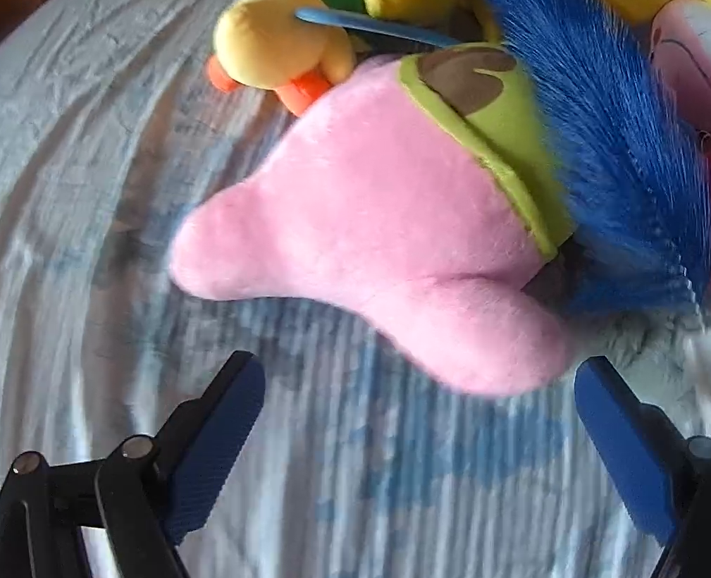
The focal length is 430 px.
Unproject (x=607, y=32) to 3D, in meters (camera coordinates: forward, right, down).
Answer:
(0.129, 0.099, -0.102)

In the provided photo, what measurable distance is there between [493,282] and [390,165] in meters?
0.06

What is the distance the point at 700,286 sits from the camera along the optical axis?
9.9 cm

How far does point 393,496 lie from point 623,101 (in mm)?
216

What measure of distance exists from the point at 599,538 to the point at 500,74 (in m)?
0.26

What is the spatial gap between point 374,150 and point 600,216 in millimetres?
92

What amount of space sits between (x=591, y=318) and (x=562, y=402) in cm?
6.9

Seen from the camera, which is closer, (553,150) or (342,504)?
(553,150)

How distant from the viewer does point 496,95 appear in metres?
0.15

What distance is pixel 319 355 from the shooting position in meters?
0.25

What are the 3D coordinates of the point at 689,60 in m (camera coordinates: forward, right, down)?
(0.215, 0.243, -0.164)

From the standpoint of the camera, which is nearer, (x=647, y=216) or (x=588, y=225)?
(x=647, y=216)

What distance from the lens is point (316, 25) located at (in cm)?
24.2

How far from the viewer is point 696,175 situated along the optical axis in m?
0.10

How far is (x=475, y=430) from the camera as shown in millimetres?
226

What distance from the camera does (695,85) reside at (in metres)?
0.22

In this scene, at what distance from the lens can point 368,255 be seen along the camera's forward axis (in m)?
0.18

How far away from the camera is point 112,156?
311 mm

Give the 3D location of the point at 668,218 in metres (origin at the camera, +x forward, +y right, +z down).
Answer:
(0.104, 0.093, -0.019)

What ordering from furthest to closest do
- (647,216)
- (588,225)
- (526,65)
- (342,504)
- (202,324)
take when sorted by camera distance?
(202,324) → (342,504) → (526,65) → (588,225) → (647,216)

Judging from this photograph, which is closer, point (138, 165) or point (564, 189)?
point (564, 189)

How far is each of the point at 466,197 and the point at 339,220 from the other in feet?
0.17

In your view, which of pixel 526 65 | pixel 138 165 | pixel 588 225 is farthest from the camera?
pixel 138 165
